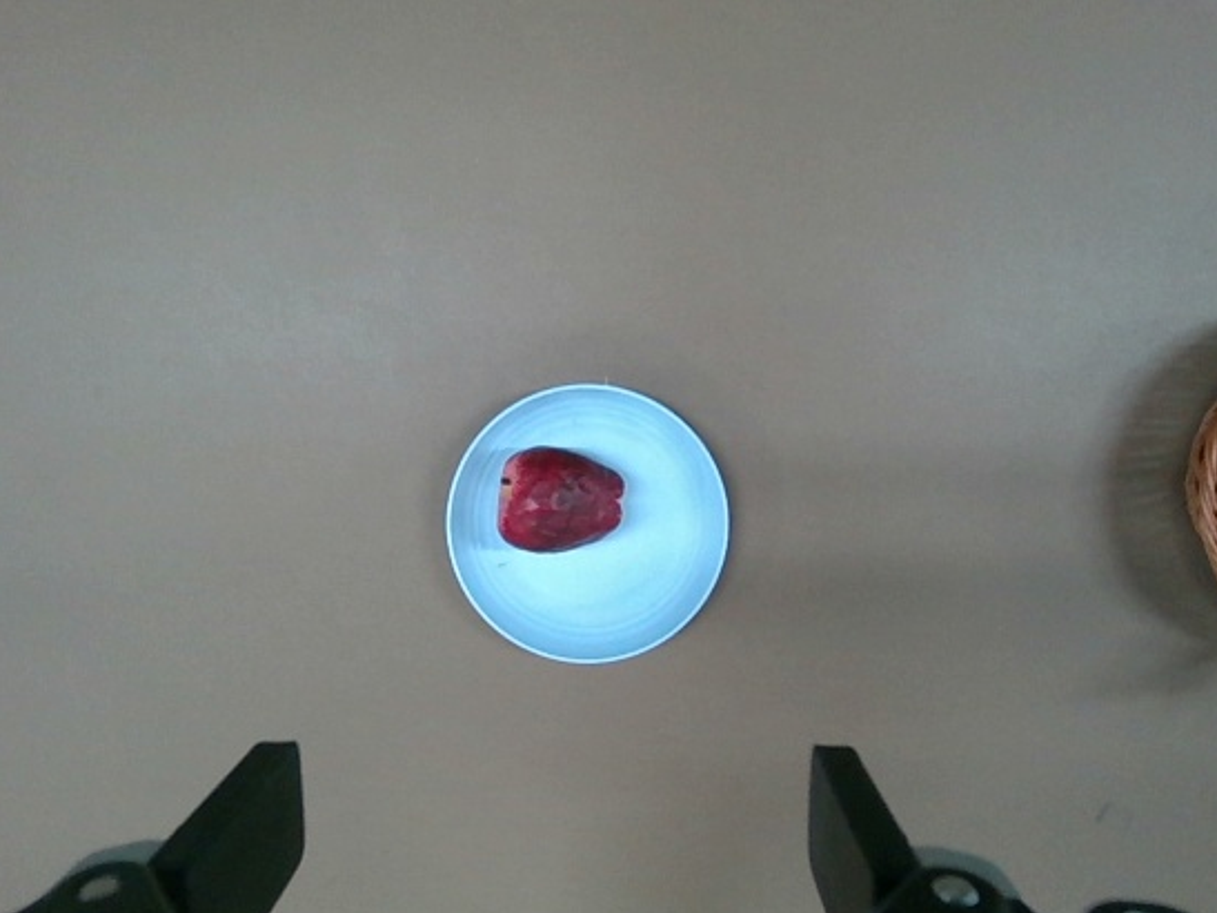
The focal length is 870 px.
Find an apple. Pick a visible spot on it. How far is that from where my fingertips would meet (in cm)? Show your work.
Where the fingertips would meet: at (555, 796), depth ≈ 16.4 cm
Apple: at (559, 497), depth ≈ 56.5 cm
Ahead = object depth - fingertip depth = 56.5 - 16.4 = 40.1 cm
Right of the fingertips ≈ -2.3 cm
Down from the fingertips ≈ -4.5 cm
Straight-line distance = √(ahead² + right² + down²) = √(40.1² + (-2.3)² + (-4.5)²) = 40.4 cm
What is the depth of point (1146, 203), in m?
0.611
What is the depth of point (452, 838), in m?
0.652
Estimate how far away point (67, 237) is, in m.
0.608
